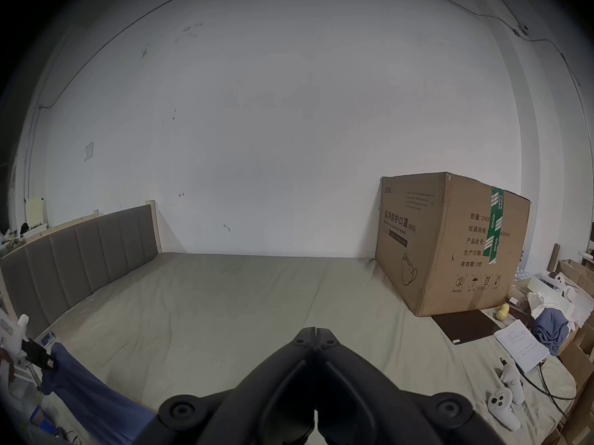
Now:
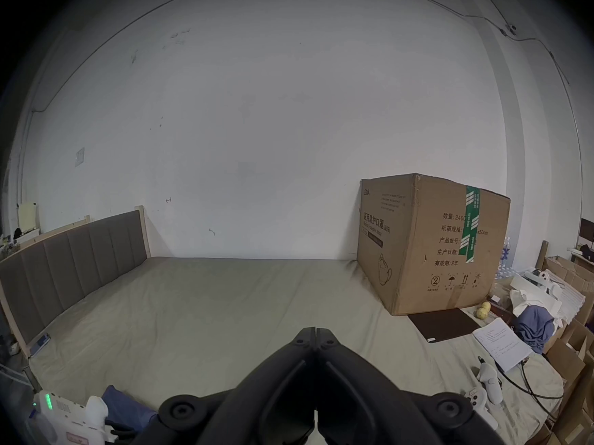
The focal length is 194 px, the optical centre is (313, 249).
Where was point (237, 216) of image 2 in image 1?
[253, 212]
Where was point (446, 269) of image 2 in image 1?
[470, 270]
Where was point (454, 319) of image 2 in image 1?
[476, 320]
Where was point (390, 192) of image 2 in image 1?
[416, 190]
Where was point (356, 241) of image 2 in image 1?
[375, 240]
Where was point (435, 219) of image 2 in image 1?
[463, 219]
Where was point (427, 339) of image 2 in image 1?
[451, 340]
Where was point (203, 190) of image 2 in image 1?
[218, 184]
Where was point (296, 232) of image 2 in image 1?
[314, 229]
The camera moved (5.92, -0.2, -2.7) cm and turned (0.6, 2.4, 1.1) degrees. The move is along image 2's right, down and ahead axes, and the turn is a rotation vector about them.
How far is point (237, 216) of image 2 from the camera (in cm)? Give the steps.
Same point in image 1: (253, 212)
Lens distortion: small
With the camera's turn undone = (253, 212) rotated by (-0.6, -2.4, -1.1) degrees = (243, 215)
Shift in x = 243 − 237 = 6 px, too small to triangulate
Depth by eye ≈ 110.6 cm
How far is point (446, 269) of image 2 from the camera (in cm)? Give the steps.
Same point in image 1: (470, 270)
Lens distortion: too large to triangulate
Depth by eye ≈ 59.0 cm
